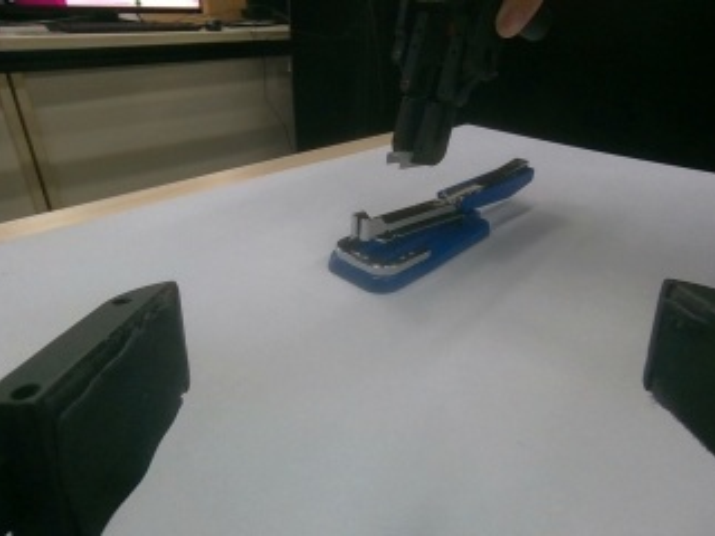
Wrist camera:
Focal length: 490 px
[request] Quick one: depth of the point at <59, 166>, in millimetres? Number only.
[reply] 1392
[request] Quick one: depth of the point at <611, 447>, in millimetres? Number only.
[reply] 202
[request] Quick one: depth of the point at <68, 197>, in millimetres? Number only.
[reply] 1435
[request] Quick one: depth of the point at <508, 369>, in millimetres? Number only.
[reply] 245
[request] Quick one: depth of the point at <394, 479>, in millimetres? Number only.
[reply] 189
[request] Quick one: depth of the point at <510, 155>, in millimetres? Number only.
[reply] 590
